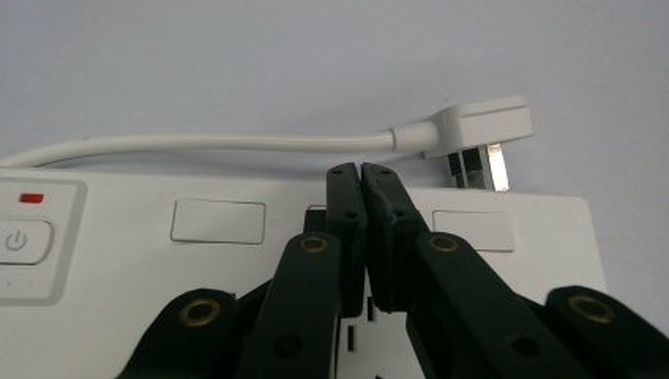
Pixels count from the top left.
camera range to the power button @ x=19, y=239 ... 10.4 centimetres
the point at x=182, y=68 vs the plug @ x=482, y=131 closest ... the plug @ x=482, y=131
lens-to-point at x=431, y=54 distance ... 17.4 centimetres
the point at x=59, y=253-the point at x=426, y=33 closer to camera ... the point at x=59, y=253
depth gap the point at x=120, y=278 vs the point at x=327, y=239 ... 3.1 centimetres
dist the plug @ x=482, y=131 to the point at x=431, y=54 ... 6.9 centimetres
the point at x=155, y=32 depth (from camera) ... 16.2 centimetres
line length the point at x=182, y=68 to the power button @ x=19, y=239 ... 9.3 centimetres
